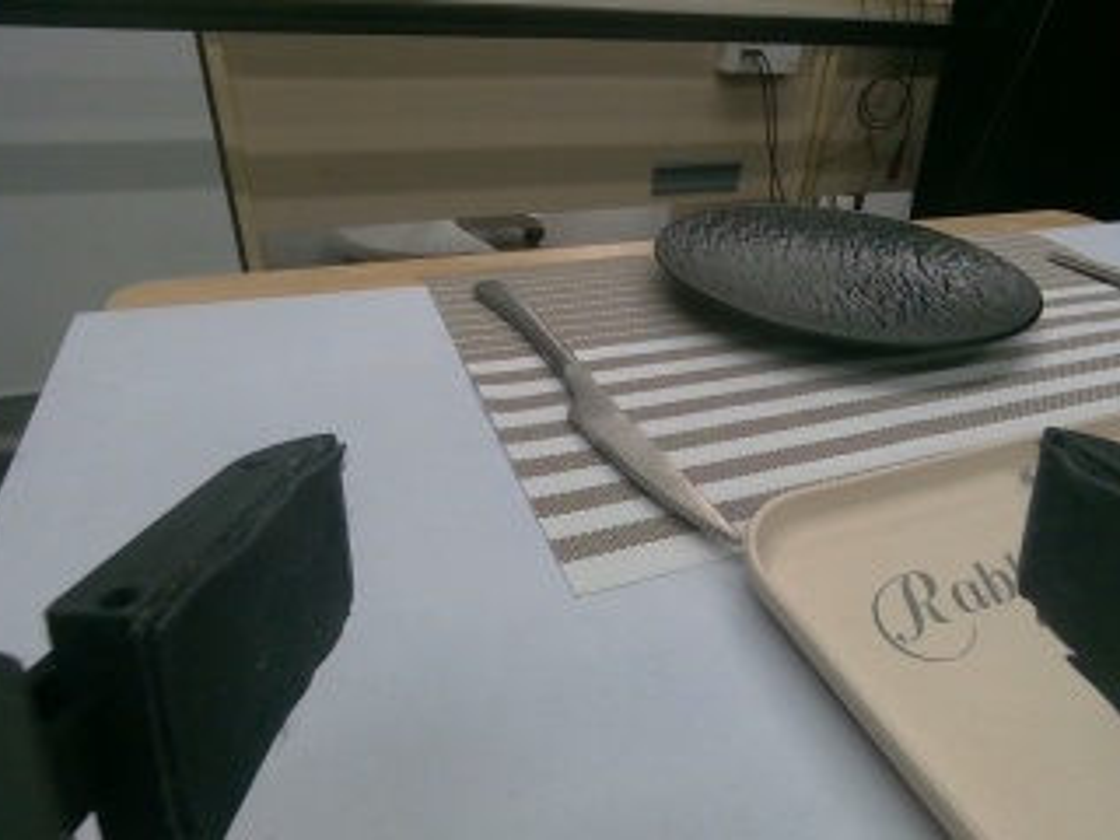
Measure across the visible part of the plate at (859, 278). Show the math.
True size ~ 19.9 cm
Opposite edges: (660, 238), (1038, 314)
Apparent size = sqrt((1038 - 660)**2 + (314 - 238)**2) = 386 px
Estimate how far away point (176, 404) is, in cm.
29.8
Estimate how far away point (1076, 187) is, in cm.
144.8
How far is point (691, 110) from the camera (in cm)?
152.3
